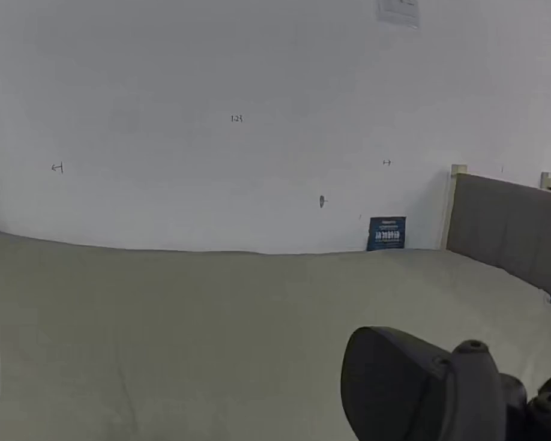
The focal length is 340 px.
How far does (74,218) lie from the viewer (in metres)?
1.090

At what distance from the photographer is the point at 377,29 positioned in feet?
3.948

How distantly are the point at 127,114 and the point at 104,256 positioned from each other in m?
0.497

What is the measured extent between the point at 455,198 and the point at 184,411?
130.6 cm

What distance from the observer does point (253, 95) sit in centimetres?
114.7

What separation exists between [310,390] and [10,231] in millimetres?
1207

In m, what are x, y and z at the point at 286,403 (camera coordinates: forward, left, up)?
(0.512, -0.033, -0.294)

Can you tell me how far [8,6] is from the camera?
813mm

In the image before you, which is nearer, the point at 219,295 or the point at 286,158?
the point at 219,295

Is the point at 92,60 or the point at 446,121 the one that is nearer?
the point at 92,60

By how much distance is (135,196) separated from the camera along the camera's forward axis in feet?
3.702

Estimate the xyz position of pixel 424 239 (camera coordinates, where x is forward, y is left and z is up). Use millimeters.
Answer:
(1475, -675, -97)

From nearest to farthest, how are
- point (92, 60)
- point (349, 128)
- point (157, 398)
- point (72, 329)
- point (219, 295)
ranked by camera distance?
point (157, 398) → point (72, 329) → point (219, 295) → point (92, 60) → point (349, 128)

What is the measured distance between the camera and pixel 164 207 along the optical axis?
45.82 inches

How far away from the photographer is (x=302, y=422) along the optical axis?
473 mm

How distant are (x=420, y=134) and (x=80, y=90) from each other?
53.04 inches

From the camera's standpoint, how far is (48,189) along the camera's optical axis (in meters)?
1.041

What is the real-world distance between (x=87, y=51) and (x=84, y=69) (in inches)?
2.78

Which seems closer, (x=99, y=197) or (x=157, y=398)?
(x=157, y=398)

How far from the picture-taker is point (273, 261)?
1.131 meters

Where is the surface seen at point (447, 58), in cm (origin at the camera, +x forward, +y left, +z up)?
(131.3, -81.1, 66.0)

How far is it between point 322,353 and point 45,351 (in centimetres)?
52.4

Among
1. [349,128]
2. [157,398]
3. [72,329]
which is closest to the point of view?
[157,398]
